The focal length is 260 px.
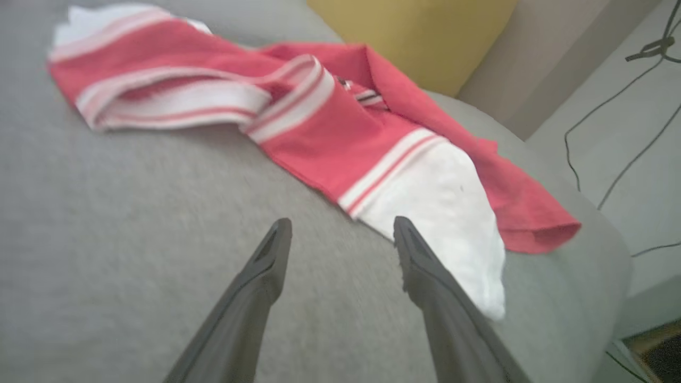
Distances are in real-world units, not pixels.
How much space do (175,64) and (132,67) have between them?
0.090ft

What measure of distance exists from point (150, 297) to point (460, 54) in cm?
78.3

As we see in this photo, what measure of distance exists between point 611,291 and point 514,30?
2.160ft

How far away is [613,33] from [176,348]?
0.970m

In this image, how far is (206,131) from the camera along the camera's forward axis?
0.545ft

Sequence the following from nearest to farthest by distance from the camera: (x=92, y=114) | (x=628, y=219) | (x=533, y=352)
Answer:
(x=92, y=114)
(x=533, y=352)
(x=628, y=219)

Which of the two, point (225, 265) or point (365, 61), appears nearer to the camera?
point (225, 265)

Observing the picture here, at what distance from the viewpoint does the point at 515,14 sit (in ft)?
2.108

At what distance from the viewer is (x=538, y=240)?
0.254 m

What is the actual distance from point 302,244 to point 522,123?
0.842 metres

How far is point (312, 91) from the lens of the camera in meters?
0.172

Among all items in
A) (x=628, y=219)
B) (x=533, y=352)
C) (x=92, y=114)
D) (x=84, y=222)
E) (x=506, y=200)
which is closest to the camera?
(x=84, y=222)

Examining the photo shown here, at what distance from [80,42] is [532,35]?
0.841 meters

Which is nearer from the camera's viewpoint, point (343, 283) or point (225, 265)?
point (225, 265)

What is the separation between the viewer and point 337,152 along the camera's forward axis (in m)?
0.187

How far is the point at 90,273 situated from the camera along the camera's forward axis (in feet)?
0.312

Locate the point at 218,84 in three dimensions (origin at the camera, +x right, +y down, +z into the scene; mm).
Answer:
(-75, -71, 156)

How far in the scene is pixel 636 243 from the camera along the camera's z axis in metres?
0.672

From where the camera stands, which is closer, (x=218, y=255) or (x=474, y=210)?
(x=218, y=255)

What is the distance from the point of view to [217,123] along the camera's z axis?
17.5 cm

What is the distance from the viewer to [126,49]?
16.2 centimetres

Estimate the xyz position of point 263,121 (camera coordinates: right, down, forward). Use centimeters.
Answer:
(-5.2, -5.3, 17.1)

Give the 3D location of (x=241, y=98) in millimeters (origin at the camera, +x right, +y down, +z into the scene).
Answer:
(-61, -62, 155)
